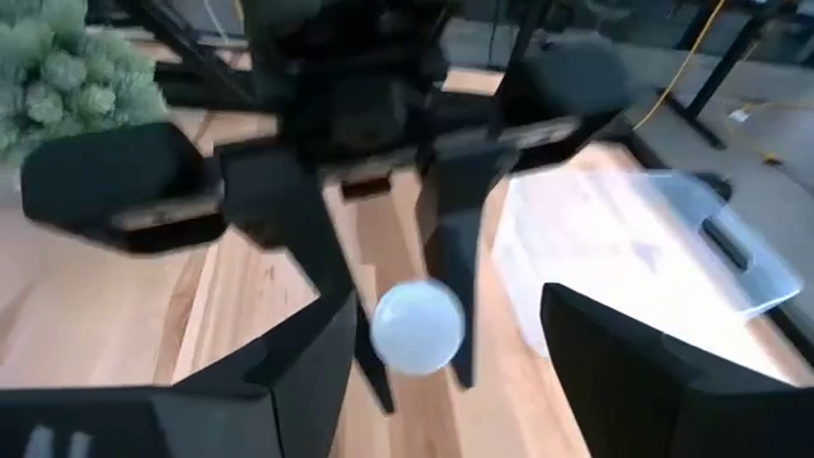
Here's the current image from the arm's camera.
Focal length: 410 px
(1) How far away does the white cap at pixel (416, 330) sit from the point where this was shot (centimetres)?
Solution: Estimated at 12.2 centimetres.
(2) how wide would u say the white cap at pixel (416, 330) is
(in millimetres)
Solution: It's about 27 millimetres across.
